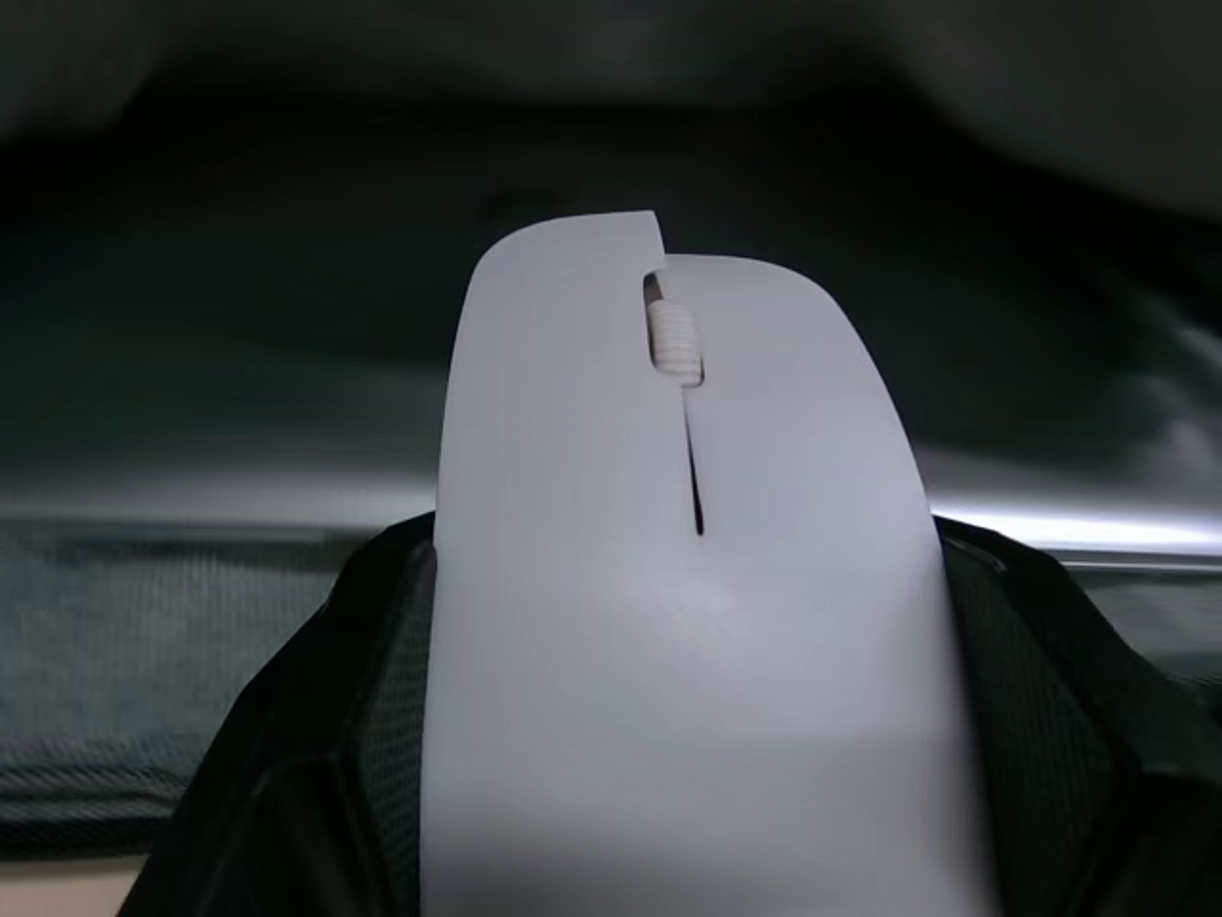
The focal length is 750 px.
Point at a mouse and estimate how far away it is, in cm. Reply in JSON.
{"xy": [697, 707], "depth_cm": 7.2}
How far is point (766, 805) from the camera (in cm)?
6.9
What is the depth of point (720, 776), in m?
0.069
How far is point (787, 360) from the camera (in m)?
0.097
